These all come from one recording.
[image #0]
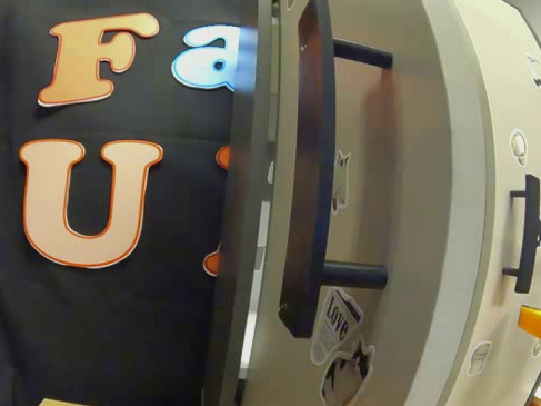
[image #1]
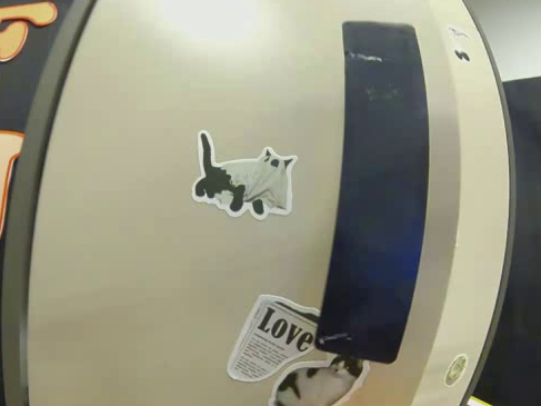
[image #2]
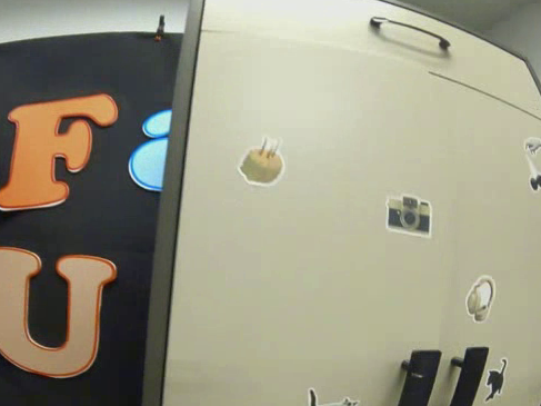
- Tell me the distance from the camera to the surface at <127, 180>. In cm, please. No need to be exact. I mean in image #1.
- Around 22 centimetres.
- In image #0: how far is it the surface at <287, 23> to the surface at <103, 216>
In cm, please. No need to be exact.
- Around 60 centimetres.
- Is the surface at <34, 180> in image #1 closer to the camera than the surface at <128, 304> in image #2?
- Yes.
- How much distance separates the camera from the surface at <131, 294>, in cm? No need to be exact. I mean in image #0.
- Around 74 centimetres.
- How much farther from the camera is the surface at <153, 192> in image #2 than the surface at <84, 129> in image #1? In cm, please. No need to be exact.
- 52 centimetres.
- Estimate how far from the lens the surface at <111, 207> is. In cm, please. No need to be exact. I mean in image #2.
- Around 71 centimetres.
